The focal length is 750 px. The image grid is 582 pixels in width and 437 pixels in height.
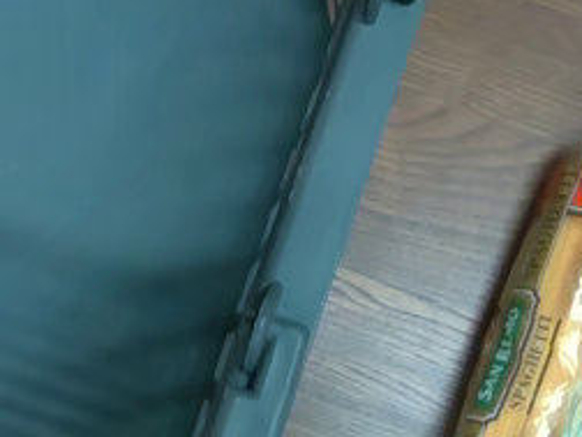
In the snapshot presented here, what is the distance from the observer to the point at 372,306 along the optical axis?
45.3cm

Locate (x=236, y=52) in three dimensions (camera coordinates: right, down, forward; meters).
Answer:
(-0.033, -0.100, 0.459)

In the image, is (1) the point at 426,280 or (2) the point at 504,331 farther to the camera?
(1) the point at 426,280

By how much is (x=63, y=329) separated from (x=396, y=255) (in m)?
0.20

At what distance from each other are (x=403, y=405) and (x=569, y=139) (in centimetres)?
20.0

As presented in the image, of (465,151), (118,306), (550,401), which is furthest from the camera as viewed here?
(465,151)

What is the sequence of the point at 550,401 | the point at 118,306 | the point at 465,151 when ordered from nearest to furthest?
the point at 550,401 → the point at 118,306 → the point at 465,151

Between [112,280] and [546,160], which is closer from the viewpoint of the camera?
[112,280]

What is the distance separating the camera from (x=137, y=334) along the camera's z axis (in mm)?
422

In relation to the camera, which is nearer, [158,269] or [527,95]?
[158,269]

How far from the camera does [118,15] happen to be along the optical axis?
0.46 meters

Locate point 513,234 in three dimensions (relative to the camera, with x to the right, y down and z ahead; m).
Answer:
(0.139, 0.010, 0.466)

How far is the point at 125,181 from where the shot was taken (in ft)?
1.45

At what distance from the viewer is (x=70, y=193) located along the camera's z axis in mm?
439

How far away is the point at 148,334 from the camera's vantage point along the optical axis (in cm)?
42.3

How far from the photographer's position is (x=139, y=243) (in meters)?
0.43

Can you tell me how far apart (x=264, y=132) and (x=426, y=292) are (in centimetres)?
13.7

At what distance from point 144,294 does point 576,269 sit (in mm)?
239

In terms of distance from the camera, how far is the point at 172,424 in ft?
1.35

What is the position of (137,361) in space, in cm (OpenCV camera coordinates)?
(-8.6, 8.1, 41.9)

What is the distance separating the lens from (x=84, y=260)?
1.412 ft

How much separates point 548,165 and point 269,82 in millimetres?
184
